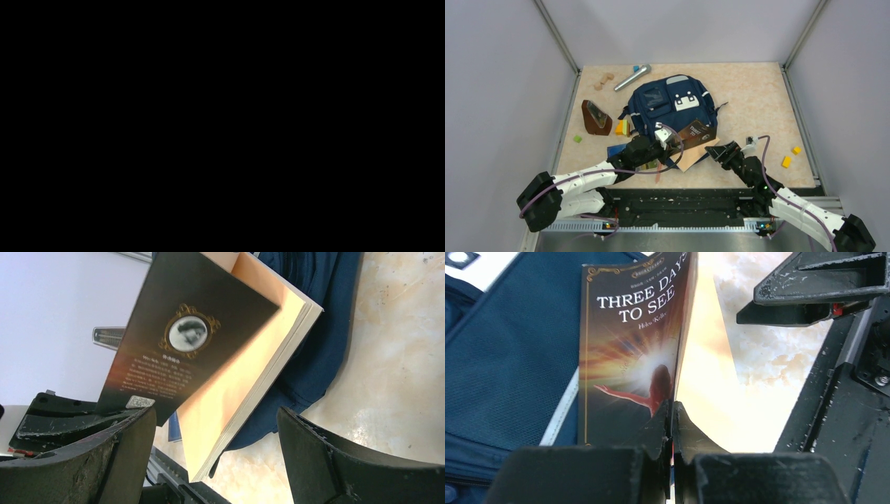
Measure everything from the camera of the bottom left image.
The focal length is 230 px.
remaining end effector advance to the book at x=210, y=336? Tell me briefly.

The book at x=210, y=336: 2.3 in.

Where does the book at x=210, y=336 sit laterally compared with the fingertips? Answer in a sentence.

It's 0.2 in left.

